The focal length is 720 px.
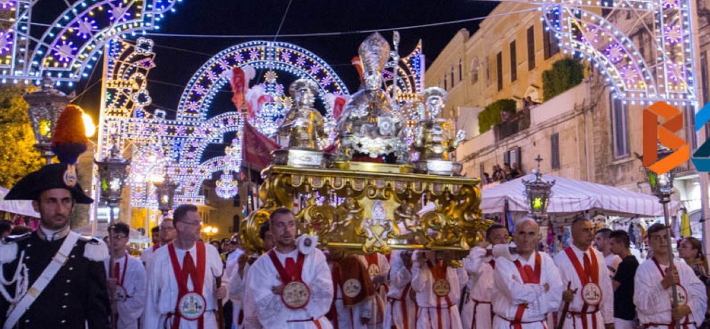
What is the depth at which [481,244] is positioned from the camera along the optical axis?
8774 mm

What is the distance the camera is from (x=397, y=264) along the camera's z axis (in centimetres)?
909

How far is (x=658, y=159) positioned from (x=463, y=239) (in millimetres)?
2200

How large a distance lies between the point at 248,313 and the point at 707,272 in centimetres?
633

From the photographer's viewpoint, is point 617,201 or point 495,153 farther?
point 495,153

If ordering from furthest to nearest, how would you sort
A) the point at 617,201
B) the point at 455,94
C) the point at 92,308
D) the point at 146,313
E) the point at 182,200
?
the point at 455,94
the point at 182,200
the point at 617,201
the point at 146,313
the point at 92,308

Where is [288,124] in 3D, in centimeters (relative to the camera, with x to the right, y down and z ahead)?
(-71, -42, 775)

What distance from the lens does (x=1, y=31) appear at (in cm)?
1041

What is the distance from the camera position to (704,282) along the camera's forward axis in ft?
26.9

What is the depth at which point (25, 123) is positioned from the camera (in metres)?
19.1

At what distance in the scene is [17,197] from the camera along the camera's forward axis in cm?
465

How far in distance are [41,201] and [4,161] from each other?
15935 mm

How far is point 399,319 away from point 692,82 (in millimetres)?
6569

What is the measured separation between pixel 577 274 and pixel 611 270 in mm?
2931

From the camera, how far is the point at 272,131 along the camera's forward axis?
2038 centimetres

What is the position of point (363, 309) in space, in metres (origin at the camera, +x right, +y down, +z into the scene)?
(0.11, 1.84, 9.22)

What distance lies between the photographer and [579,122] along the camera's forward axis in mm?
23439

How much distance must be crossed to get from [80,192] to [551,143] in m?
22.8

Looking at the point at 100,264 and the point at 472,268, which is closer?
the point at 100,264

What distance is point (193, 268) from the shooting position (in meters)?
6.75

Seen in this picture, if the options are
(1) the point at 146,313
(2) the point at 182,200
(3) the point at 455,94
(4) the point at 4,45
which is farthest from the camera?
(3) the point at 455,94

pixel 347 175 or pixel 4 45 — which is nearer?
pixel 347 175

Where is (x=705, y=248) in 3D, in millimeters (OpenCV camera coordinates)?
(5280, 1265, 10673)
